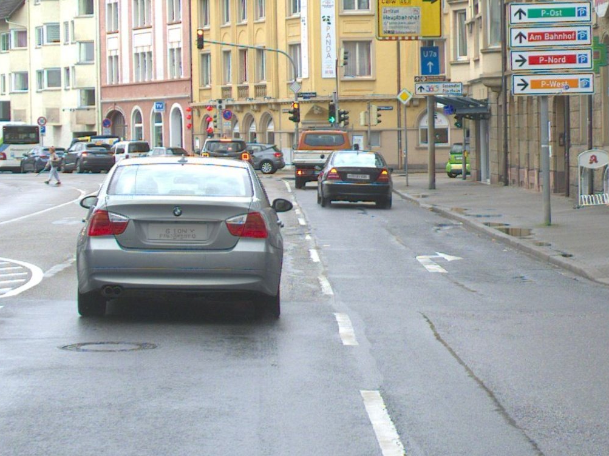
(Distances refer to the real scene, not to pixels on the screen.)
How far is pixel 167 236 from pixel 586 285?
7.57m

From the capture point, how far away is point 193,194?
16.7 m

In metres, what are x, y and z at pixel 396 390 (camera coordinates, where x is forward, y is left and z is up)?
(12.64, -0.56, -0.98)

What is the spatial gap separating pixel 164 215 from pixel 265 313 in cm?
125

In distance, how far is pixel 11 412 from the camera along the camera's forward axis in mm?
11628

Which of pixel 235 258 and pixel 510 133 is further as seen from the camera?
pixel 510 133

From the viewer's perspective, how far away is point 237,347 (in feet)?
55.0

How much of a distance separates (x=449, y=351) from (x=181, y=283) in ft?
8.58

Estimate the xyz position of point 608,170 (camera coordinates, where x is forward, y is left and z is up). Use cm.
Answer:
(4664, -683, 128)

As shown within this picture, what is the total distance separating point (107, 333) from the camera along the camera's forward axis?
1634 centimetres

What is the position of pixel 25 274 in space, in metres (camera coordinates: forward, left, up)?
(23.56, 3.15, -0.52)

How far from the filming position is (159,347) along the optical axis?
50.4 feet

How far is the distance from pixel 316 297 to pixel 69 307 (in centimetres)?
265

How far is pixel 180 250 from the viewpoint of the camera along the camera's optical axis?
16.8 metres

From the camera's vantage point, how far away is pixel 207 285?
1671cm

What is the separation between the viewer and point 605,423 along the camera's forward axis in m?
11.3

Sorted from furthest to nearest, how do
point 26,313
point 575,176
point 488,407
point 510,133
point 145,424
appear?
point 510,133, point 575,176, point 26,313, point 488,407, point 145,424

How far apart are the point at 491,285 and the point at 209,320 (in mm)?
6342

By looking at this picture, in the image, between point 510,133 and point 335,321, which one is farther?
point 510,133

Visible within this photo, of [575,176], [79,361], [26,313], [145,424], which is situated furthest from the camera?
[575,176]

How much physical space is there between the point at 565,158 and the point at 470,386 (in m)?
44.7

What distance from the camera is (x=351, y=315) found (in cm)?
1813

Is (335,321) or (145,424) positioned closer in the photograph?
(145,424)
